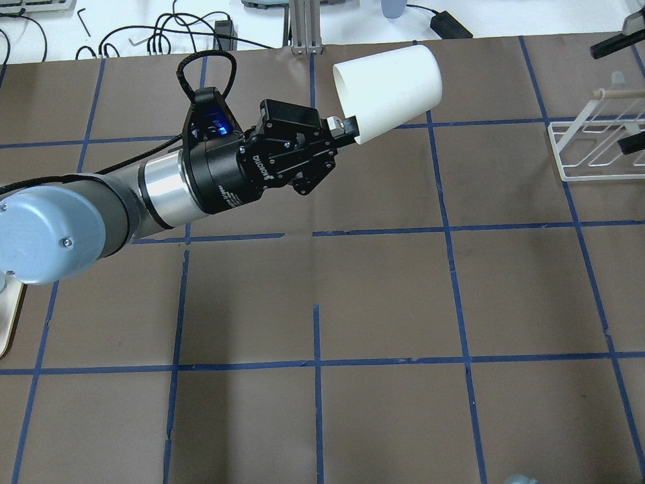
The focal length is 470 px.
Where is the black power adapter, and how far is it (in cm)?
(447, 27), 115.2 cm
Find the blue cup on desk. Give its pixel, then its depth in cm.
(392, 9), 118.0 cm
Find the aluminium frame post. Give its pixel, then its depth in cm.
(306, 15), 97.1 cm
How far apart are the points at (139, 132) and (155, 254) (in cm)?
29.0
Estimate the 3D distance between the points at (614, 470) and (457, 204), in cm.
48.7
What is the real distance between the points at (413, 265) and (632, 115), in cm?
54.2
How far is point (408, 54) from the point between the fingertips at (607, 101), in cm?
18.1
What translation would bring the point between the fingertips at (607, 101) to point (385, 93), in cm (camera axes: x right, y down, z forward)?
-19.7, -0.4, -0.9
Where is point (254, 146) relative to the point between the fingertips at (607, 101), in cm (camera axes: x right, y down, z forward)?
-31.5, 3.2, 3.8
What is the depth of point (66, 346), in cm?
82.3
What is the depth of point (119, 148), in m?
0.990
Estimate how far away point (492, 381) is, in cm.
76.0
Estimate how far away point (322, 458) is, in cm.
72.2
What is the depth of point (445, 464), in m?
0.712
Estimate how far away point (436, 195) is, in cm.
90.3
